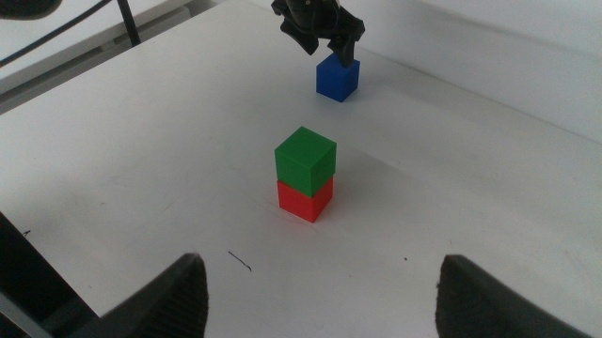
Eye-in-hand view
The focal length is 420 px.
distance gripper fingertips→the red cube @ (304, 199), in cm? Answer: 37.4 cm
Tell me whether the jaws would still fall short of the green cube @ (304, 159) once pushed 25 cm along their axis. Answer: yes
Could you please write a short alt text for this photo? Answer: A green cube sits on a red cube on a white surface, with a blue cube farther back near a dark gripper-like object.
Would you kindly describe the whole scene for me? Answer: Three coloured cubes are on a plain white surface, with a green one resting on a red one and a blue one standing farther back. A dark, gripper-like object is close to the blue cube at the top. Two dark, blurry shapes show at the bottom edge of the view.
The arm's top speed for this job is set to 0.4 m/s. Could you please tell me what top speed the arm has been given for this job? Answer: The arm's top speed is set to 0.4 m/s.
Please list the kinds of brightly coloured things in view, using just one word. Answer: Cubes
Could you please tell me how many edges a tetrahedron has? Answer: Six edges
